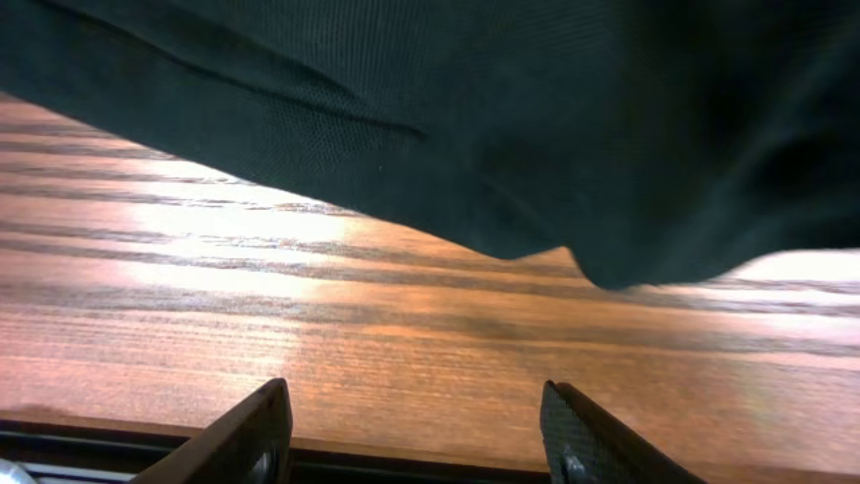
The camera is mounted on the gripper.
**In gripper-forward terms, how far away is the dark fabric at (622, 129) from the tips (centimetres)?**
3.2 centimetres forward.

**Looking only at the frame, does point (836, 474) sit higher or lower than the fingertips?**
Point (836, 474) is lower in the frame.

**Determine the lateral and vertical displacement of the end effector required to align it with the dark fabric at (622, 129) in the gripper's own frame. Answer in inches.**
Go 1.8 inches right and 2.1 inches up.

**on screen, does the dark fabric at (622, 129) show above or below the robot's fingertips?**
The dark fabric at (622, 129) appears above the robot's fingertips in the picture.

